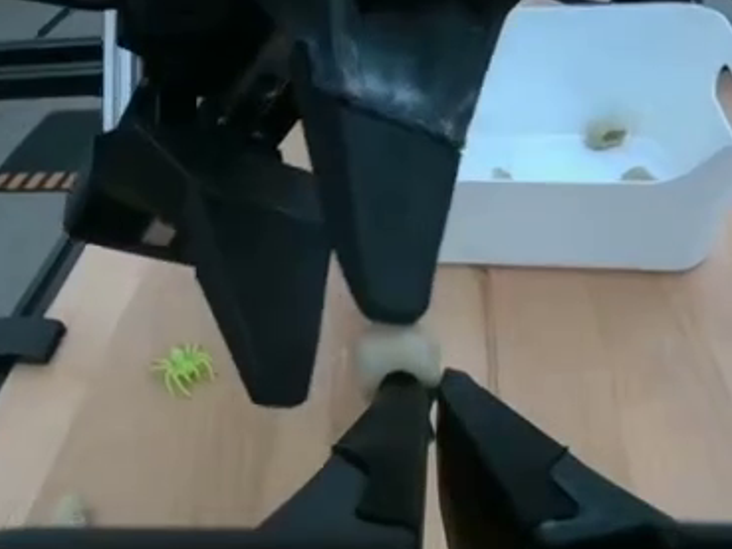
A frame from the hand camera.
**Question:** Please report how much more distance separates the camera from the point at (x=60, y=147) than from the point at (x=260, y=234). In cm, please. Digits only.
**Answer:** 202.1

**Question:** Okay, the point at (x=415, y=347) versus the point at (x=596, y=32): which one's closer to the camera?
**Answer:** point at (x=415, y=347)

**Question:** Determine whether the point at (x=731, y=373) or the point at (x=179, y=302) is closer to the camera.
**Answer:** point at (x=731, y=373)

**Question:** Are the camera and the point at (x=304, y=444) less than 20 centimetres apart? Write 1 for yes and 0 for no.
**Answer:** 0

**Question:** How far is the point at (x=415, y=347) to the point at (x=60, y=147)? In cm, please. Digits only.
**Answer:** 235.5

